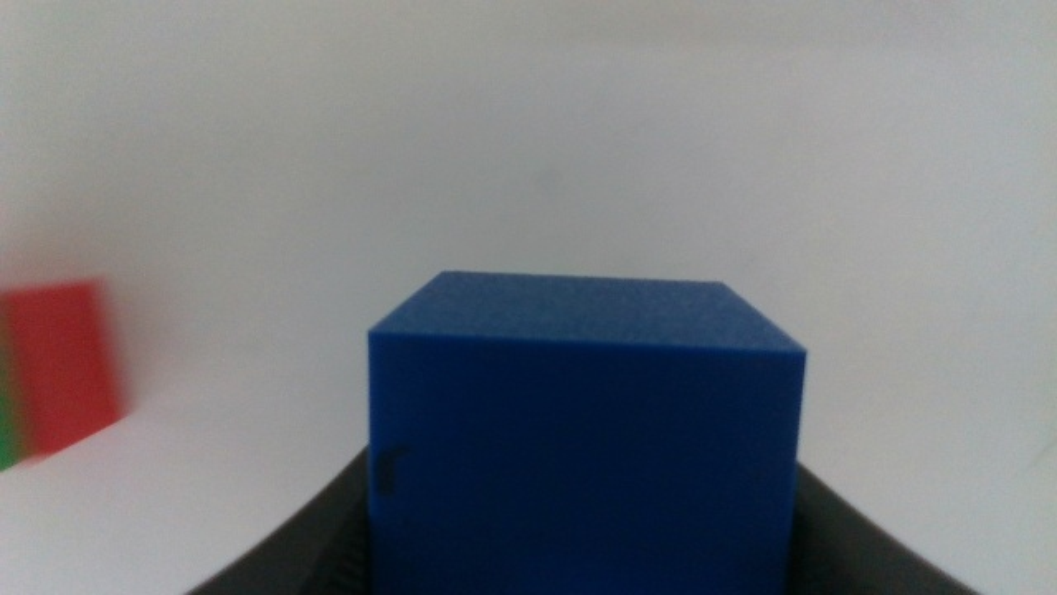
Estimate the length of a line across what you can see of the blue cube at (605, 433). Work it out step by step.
Real size ~ 5.4 cm
Edges: (370, 433), (798, 433)
Size in the image = 798 - 370 = 428 px
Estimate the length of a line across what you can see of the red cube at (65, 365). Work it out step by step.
Real size ~ 5.0 cm
Edges: (50, 284), (79, 440)
Size in the image = sqrt((79 - 50)**2 + (440 - 284)**2) = 159 px
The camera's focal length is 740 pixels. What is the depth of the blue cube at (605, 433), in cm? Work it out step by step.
Depth = focal length * real size / size in the image = 740 * 5.4 / 428 = 9.3 cm
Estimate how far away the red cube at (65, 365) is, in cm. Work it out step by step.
Depth = focal length * real size / size in the image = 740 * 5.0 / 159 = 23.3 cm
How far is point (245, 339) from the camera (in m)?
0.25
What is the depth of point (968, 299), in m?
0.26
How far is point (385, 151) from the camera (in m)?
0.25
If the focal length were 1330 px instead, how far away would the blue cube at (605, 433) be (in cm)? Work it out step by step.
Depth = focal length * real size / size in the image = 1330 * 5.4 / 428 = 16.8 cm
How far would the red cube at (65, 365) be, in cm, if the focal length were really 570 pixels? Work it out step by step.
Depth = focal length * real size / size in the image = 570 * 5.0 / 159 = 17.9 cm
